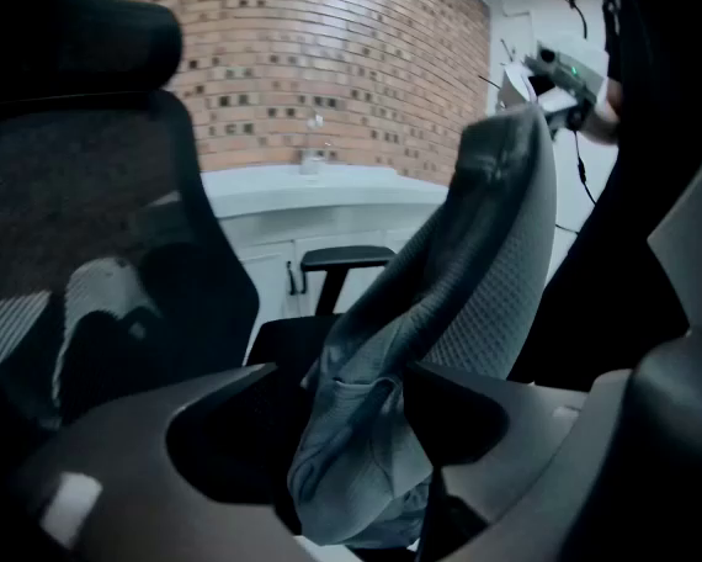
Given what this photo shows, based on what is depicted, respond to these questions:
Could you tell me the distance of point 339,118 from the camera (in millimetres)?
660

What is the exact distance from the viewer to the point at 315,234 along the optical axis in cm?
64.4

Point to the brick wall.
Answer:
[322, 62]

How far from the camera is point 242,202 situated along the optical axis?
45.4 cm

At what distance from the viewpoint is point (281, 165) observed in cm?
67.6

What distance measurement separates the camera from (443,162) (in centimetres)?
104.4

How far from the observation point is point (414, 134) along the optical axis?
33.63 inches

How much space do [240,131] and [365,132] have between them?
0.557 m

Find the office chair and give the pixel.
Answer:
(86, 234)

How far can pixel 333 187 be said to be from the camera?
1.834 feet

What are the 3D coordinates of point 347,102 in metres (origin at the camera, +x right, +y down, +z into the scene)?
(-0.007, -0.793, 0.631)

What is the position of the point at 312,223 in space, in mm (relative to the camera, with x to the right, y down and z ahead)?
(-134, -199, 616)

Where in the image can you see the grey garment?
(482, 247)

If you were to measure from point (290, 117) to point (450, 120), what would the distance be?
1018 millimetres

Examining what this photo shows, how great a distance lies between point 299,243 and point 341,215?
18.4cm

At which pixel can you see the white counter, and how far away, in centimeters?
(309, 191), 53.1 centimeters

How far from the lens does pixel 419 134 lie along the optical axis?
0.868 meters

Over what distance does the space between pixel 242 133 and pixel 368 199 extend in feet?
1.839
